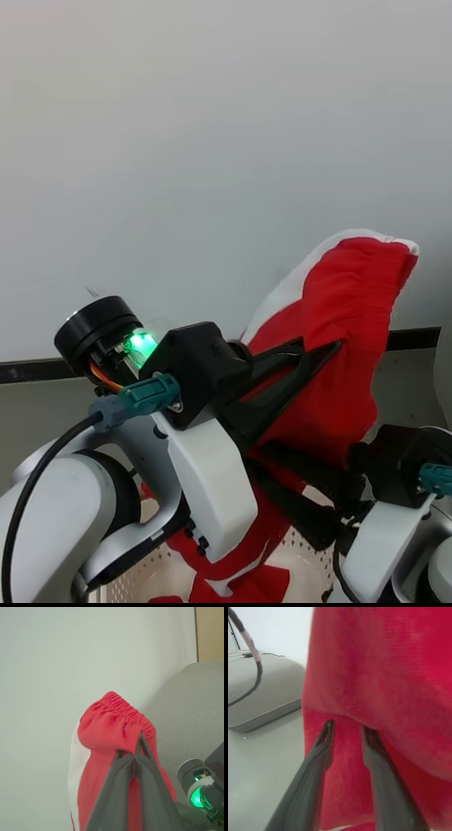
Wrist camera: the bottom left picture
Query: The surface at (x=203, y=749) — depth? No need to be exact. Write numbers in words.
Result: forty-two centimetres
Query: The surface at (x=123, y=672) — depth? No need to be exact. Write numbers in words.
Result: eighty centimetres
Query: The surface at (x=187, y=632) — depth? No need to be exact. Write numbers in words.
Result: one hundred forty centimetres
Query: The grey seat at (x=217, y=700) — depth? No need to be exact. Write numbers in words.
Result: fifty-seven centimetres
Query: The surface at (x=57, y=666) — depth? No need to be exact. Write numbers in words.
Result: fifty-six centimetres
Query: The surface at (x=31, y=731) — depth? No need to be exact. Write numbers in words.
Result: fifty centimetres
